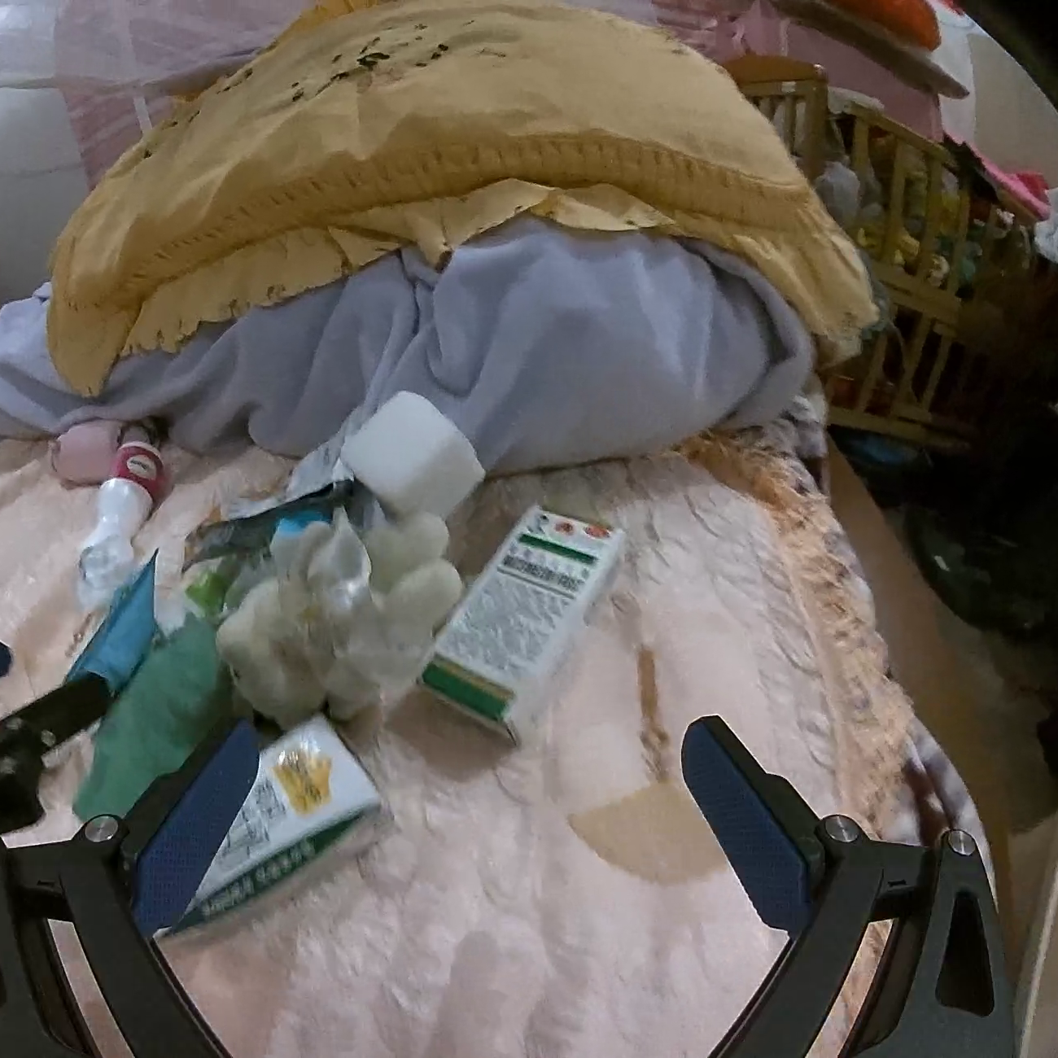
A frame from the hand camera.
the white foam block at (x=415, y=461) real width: 46 millimetres.
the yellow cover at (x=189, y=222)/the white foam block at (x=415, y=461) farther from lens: The yellow cover.
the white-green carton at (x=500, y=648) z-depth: 198 millimetres.
